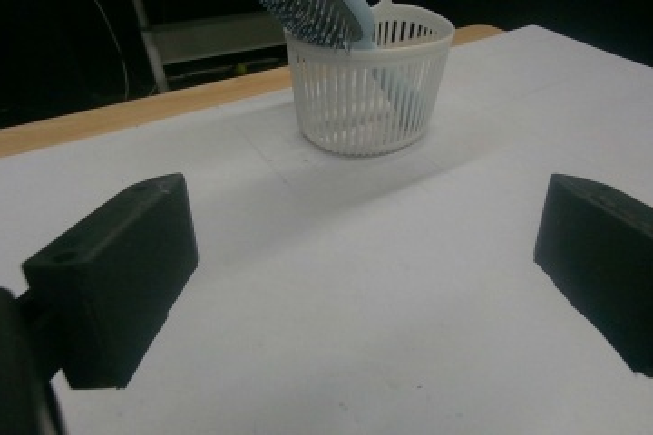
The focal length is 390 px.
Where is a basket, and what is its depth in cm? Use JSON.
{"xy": [363, 89], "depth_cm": 29.5}
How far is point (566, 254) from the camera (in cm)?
8.6
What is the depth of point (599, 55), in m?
0.53
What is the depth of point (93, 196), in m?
0.29
